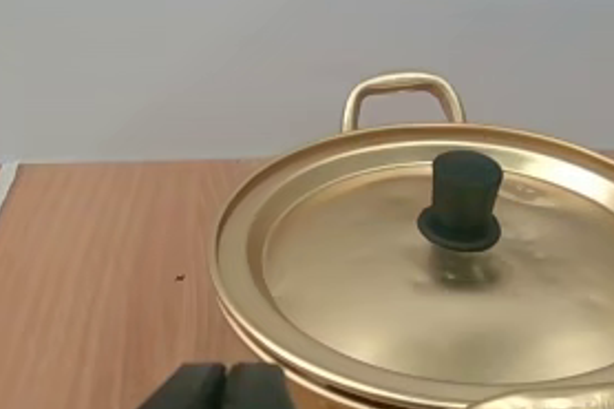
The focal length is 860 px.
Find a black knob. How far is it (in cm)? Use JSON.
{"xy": [462, 222], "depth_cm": 27.6}
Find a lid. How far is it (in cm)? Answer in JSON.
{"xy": [427, 268], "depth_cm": 26.8}
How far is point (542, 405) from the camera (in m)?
0.20
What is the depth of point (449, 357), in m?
0.24
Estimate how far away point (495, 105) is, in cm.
48.4
